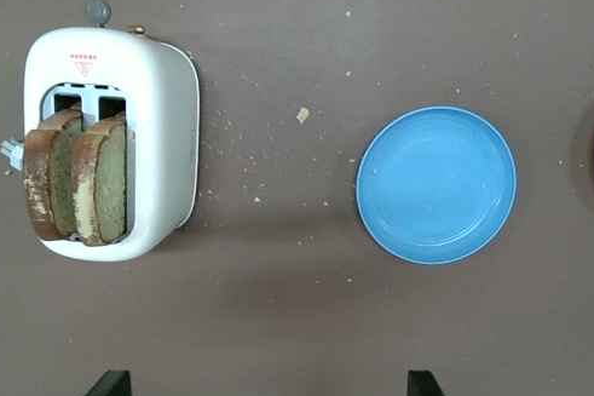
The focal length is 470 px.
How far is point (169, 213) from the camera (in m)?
0.478
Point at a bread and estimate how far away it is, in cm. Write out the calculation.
Location: (98, 179)
Edges: (99, 121), (99, 245)
Apparent size = 245 - 121 = 124 px
True size: about 10.5 cm
Distance from the camera = focal length * true size / apparent size = 470 * 10.5 / 124 = 39.8 cm
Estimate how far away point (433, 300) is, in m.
0.635
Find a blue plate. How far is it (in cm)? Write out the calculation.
Location: (437, 178)
Edges: (357, 185), (515, 185)
Apparent size = 515 - 357 = 158 px
True size: about 19.7 cm
Distance from the camera = focal length * true size / apparent size = 470 * 19.7 / 158 = 58.6 cm
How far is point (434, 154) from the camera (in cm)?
58.9
